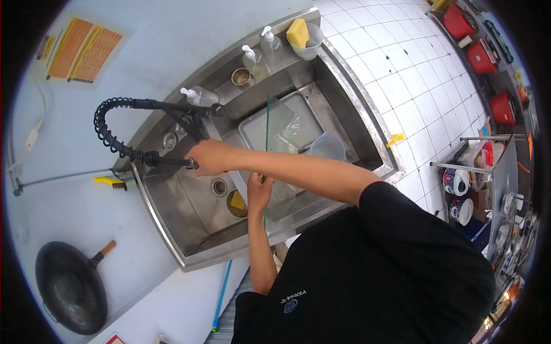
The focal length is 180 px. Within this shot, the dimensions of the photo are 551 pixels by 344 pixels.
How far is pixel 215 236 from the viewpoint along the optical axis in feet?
3.492

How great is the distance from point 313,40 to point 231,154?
555 millimetres

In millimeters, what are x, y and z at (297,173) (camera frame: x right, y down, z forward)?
(38, -5, 293)

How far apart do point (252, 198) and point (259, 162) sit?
0.153 meters

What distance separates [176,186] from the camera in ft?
3.331

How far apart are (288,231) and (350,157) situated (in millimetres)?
513

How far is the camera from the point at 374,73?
1221 mm

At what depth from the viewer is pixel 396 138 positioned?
0.539 meters

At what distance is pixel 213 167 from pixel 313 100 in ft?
2.434

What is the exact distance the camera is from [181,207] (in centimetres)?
97.2

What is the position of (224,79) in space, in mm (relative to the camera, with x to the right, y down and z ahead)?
(-198, -377, 593)

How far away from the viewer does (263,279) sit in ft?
1.304

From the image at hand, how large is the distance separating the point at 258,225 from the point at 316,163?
23.3 cm

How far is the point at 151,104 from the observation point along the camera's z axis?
1.202ft

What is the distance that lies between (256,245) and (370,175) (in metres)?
0.313

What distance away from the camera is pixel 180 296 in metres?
0.643

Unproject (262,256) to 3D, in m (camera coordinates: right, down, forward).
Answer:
(-0.031, 0.203, 0.411)

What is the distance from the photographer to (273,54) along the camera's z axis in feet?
1.690
